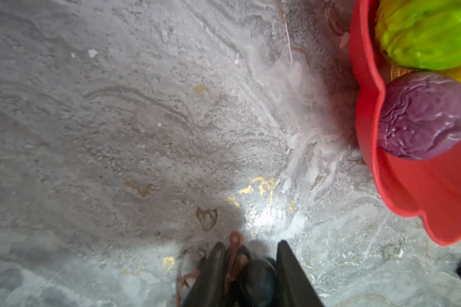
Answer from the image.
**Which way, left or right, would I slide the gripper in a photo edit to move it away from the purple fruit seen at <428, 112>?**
left

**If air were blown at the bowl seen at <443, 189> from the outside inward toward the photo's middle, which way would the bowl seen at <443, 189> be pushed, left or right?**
left

